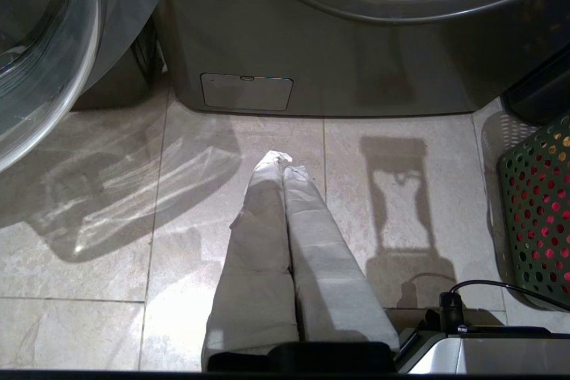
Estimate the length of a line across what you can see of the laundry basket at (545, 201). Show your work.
Actual size ≈ 28.6 cm
Edge pixels: (545, 126), (545, 295)
Size in pixels = 295 - 126 = 169 px
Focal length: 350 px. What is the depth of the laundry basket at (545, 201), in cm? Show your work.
Distance = focal length · actual size / size in pixels = 350 · 28.6 / 169 = 59.2 cm
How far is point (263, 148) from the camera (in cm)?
72.6
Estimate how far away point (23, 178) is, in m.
0.684
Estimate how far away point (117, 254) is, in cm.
65.1
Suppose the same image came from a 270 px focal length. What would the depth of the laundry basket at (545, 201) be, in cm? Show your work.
Distance = focal length · actual size / size in pixels = 270 · 28.6 / 169 = 45.7 cm
